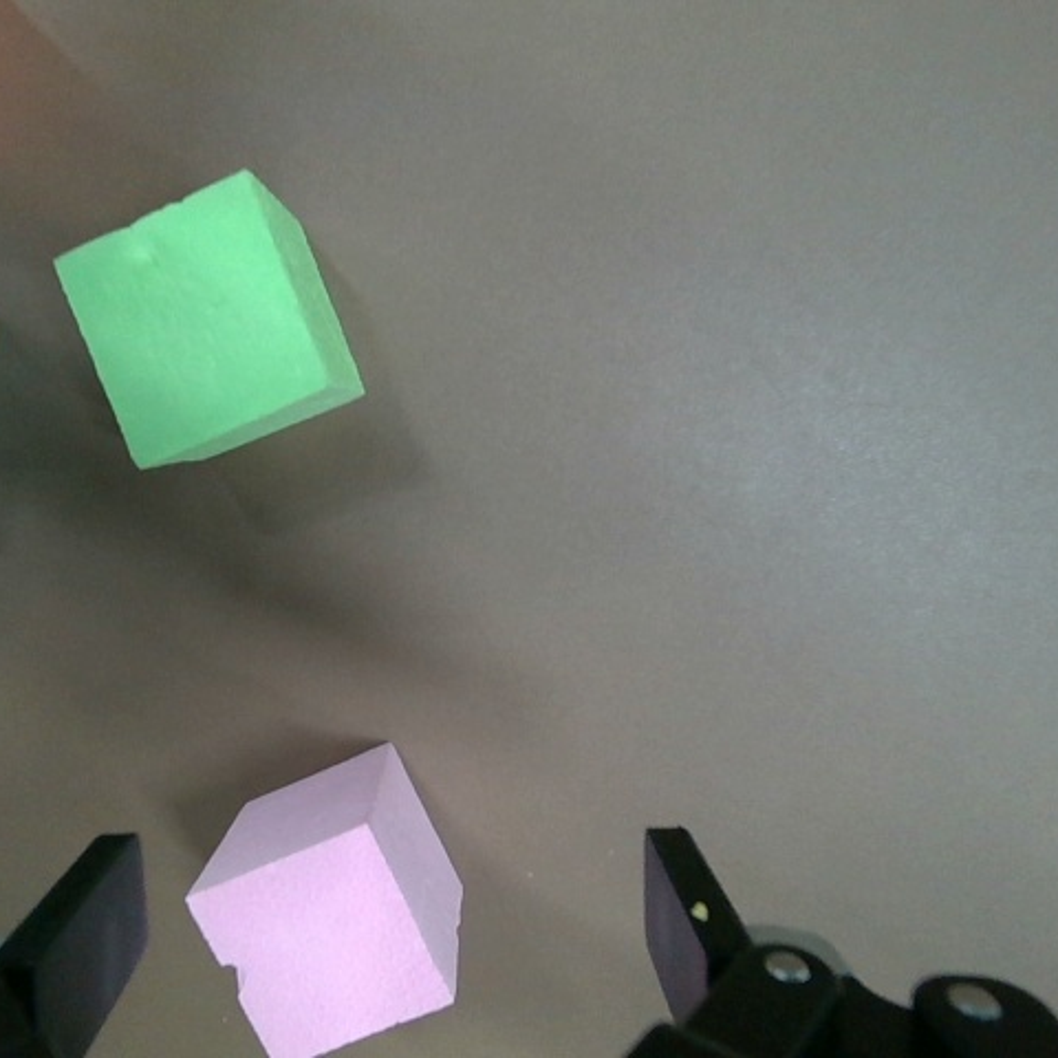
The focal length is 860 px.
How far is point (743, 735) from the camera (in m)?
0.286
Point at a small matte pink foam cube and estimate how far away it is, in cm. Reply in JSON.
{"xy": [327, 922], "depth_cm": 23.8}
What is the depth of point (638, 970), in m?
0.300
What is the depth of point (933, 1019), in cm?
9.4
